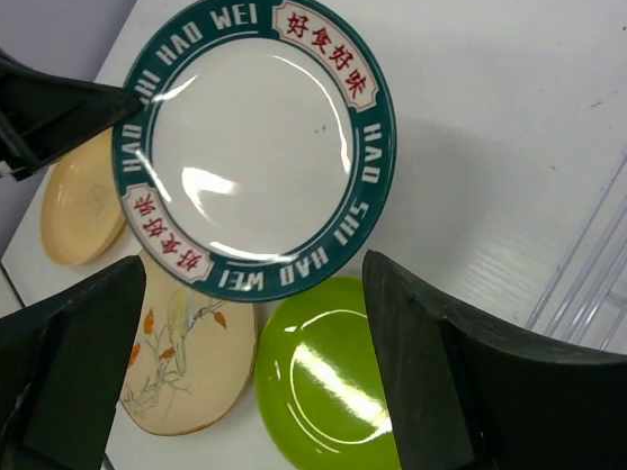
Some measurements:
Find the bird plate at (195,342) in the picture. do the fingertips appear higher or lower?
higher

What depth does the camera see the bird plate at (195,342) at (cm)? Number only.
43.5

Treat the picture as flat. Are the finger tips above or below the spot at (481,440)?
above

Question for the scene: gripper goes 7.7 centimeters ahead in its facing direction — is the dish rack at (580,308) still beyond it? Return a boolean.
false

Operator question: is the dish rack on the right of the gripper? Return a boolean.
true

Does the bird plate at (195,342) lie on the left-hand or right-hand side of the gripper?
left

